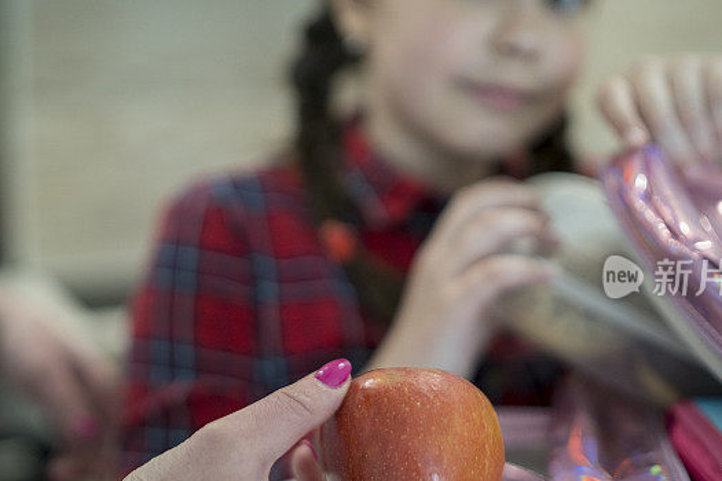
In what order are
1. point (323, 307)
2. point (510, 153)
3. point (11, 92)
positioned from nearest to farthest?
point (510, 153)
point (323, 307)
point (11, 92)

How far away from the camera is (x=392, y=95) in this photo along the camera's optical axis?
550mm

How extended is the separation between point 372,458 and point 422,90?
0.27 m

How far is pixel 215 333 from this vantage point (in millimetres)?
643

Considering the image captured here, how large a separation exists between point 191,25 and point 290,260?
38.0 inches

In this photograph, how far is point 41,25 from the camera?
4.56 ft

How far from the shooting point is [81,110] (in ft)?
4.74

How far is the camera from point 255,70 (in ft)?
5.22

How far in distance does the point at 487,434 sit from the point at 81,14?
129 centimetres

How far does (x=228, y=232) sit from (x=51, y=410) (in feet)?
0.59

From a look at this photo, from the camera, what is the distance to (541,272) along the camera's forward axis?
0.44m

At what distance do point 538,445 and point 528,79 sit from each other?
0.17 meters

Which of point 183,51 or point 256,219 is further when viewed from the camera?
point 183,51

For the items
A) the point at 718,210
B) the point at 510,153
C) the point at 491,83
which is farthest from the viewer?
the point at 510,153

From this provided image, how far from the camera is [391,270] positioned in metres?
0.61

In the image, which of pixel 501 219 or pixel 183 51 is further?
pixel 183 51

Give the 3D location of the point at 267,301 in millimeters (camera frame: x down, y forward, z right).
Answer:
(44, 647, -67)

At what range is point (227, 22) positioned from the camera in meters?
1.55

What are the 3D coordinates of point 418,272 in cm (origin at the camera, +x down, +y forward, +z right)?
(2, 49, 3)

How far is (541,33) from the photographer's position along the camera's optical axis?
40 cm

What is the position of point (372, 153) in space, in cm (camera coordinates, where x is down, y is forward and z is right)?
(-6, 65, 1)

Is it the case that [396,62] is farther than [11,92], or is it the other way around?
[11,92]

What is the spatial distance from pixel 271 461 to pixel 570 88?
0.91ft
